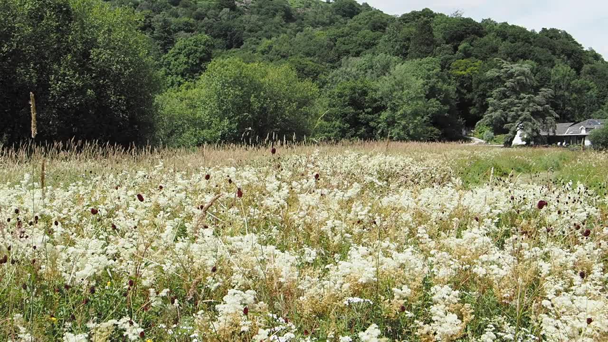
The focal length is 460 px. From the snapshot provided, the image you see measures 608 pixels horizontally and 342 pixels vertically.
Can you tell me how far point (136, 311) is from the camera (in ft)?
10.2

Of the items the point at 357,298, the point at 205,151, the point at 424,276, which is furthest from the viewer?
the point at 205,151

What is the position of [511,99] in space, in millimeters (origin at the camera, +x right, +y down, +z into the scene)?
(22835, -7926, 51188)

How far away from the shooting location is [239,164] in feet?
33.8

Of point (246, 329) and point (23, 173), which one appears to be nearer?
point (246, 329)

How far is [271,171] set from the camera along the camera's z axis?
853 centimetres

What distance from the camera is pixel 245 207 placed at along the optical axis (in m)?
5.62

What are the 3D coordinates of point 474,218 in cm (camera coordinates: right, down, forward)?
(188, 53, 511)

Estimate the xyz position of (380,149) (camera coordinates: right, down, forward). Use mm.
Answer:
(2963, -821, 18062)

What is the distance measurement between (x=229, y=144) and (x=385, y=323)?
47.1 ft

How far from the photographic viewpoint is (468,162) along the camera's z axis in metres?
18.3

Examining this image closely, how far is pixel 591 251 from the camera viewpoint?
4160 mm

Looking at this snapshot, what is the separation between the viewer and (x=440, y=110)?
248 ft

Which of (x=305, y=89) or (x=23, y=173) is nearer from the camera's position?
(x=23, y=173)

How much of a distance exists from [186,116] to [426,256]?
144 ft

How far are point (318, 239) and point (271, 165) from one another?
5.30 m

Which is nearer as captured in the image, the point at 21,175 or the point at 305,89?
the point at 21,175

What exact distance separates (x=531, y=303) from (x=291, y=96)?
43.5 m

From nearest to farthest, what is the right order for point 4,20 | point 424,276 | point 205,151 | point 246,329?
1. point 246,329
2. point 424,276
3. point 205,151
4. point 4,20

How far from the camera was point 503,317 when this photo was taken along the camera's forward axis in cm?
329

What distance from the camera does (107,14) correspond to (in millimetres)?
27062

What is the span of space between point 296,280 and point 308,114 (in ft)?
147

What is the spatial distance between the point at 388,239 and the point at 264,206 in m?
1.71
